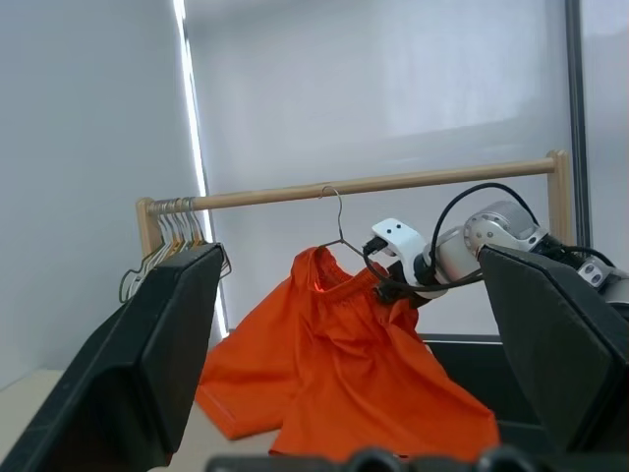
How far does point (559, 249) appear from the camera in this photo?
364 millimetres

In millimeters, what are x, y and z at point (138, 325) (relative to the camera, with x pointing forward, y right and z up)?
(66, -30, -15)

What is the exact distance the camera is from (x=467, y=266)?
1.381 feet

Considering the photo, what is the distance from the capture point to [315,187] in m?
0.729

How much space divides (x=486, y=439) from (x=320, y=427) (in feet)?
0.596

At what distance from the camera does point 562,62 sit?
0.946 meters

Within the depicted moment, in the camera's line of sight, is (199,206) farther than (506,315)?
Yes

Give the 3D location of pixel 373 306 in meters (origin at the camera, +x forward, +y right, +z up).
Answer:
(0.527, 0.083, -0.092)

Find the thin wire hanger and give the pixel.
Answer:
(340, 221)

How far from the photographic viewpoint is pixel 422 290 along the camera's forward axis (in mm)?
456

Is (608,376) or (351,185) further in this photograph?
(351,185)

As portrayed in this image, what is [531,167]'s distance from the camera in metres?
0.620

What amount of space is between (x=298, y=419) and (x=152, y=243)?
50.1 centimetres

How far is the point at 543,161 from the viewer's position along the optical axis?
61.5cm

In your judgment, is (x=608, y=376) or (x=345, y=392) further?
(x=345, y=392)

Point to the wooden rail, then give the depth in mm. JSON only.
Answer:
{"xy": [393, 184], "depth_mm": 705}

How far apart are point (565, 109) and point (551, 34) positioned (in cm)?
18.6

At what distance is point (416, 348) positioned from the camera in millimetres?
486

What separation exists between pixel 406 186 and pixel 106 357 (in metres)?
0.686
